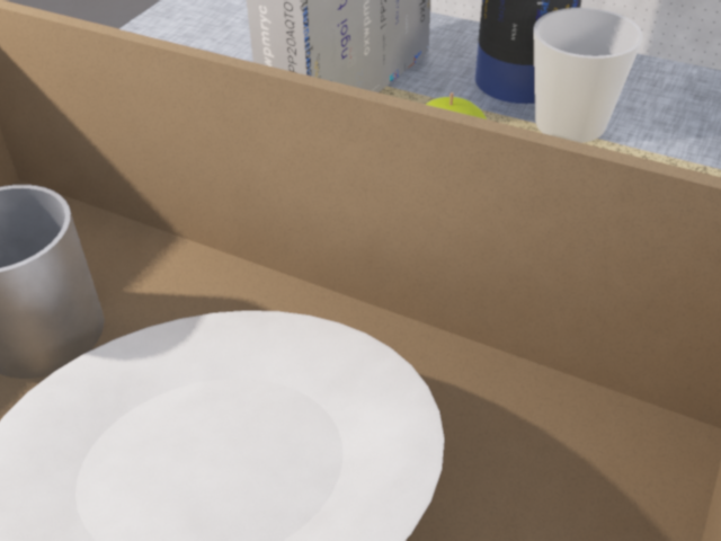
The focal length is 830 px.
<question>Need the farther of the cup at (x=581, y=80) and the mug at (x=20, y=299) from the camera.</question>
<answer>the cup</answer>
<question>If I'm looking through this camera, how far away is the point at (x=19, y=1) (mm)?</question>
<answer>approximately 2331 mm</answer>
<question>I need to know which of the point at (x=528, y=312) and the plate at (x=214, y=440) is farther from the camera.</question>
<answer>the point at (x=528, y=312)</answer>
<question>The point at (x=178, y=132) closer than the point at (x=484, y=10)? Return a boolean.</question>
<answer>true</answer>
